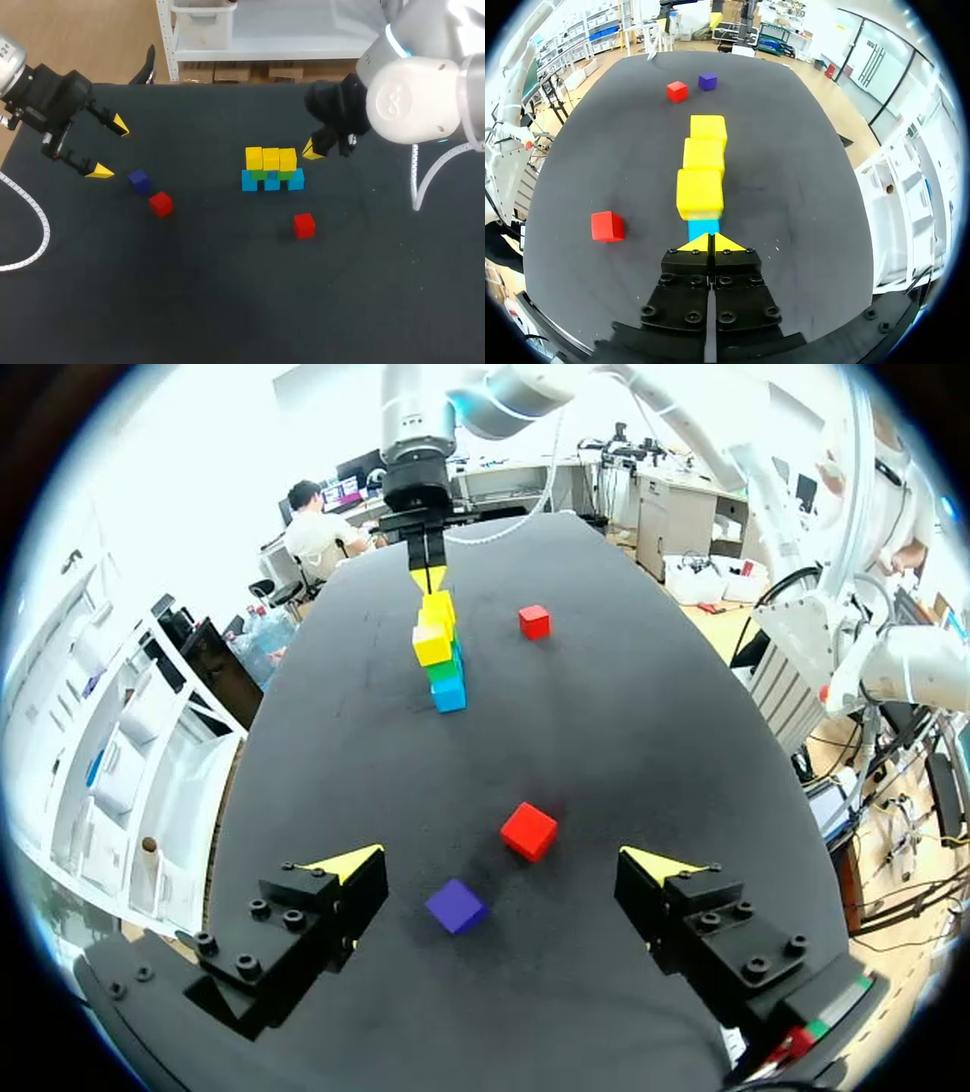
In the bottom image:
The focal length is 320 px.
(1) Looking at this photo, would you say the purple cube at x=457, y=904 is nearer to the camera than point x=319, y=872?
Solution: no
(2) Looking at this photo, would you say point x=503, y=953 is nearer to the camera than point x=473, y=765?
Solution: yes
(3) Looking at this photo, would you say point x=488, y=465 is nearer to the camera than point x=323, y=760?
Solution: no
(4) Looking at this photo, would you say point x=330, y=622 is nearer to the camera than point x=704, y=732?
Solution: no
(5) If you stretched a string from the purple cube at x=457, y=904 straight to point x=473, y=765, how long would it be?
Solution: 5.3 inches
